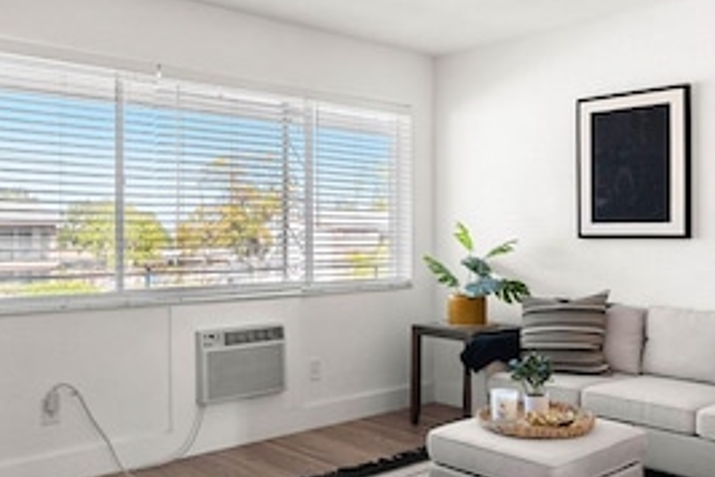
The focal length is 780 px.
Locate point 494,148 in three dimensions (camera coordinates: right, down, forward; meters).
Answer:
(0.95, -0.60, 5.31)

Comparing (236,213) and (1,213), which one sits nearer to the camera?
(1,213)

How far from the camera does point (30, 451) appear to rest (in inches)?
153

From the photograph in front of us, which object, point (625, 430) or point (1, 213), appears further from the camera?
point (1, 213)

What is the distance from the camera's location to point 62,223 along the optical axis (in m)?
4.08

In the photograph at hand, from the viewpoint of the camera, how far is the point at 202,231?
4.56m

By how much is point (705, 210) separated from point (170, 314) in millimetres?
3004

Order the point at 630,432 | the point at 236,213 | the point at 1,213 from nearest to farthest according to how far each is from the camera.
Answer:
the point at 630,432 → the point at 1,213 → the point at 236,213

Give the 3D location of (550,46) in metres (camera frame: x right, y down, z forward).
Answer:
(1.25, -1.22, 4.98)

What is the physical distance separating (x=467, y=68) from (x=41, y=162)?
2.87 m

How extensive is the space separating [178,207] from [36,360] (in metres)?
1.08

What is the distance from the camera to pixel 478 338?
456 centimetres

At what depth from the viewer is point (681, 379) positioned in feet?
12.9

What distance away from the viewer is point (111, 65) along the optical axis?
4.23 metres

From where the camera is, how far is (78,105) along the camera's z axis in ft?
13.6

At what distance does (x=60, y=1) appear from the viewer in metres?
4.06

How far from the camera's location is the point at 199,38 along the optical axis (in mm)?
4545

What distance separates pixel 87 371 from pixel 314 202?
5.72ft

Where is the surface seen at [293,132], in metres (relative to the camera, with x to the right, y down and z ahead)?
(-0.38, -0.65, 4.99)

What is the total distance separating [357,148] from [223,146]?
104 centimetres

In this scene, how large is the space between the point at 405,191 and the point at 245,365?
1.80 meters

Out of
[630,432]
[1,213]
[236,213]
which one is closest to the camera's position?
[630,432]

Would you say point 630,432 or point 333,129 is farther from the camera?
point 333,129
